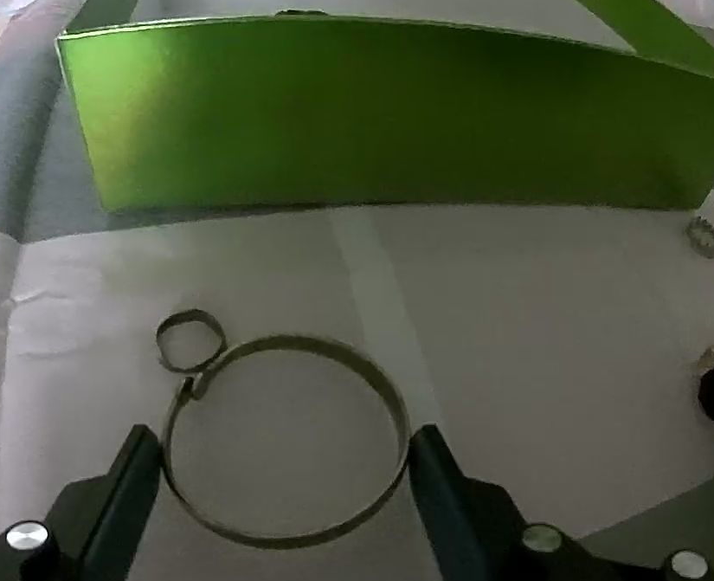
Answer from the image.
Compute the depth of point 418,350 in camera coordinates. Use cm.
16.0

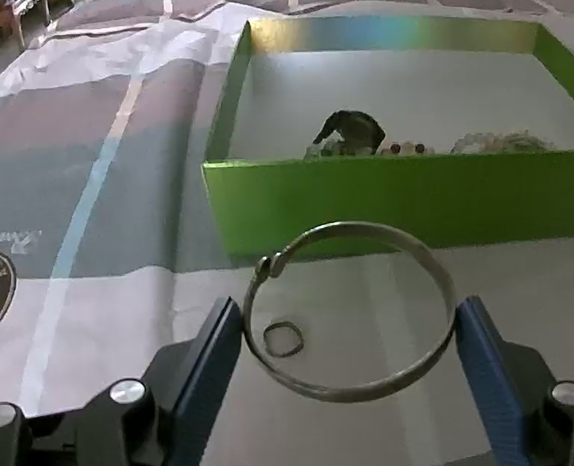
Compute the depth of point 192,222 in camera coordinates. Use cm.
30.5

